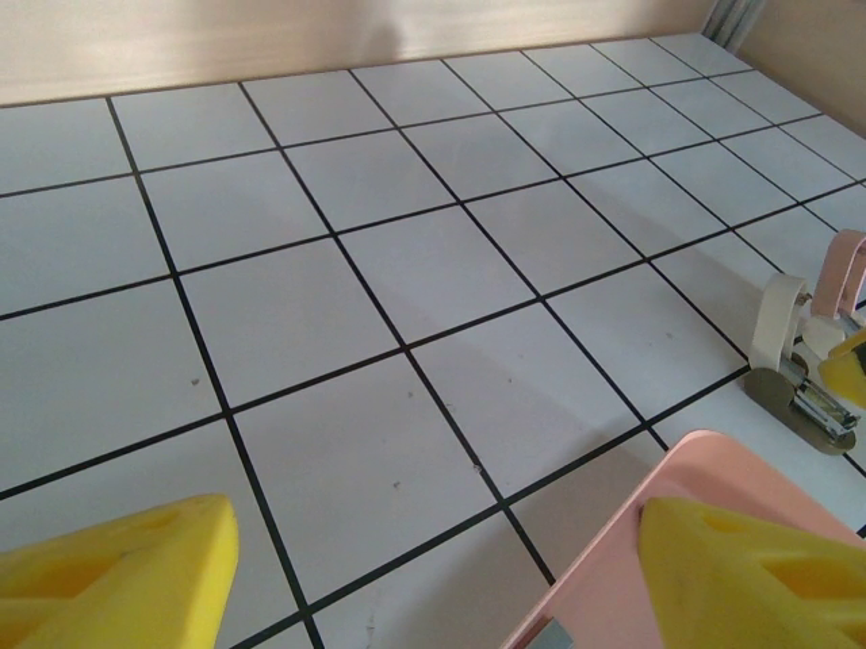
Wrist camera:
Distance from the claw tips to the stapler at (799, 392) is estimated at 29.7 cm.
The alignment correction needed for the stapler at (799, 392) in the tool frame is 20.8 cm right and 9.6 cm down.
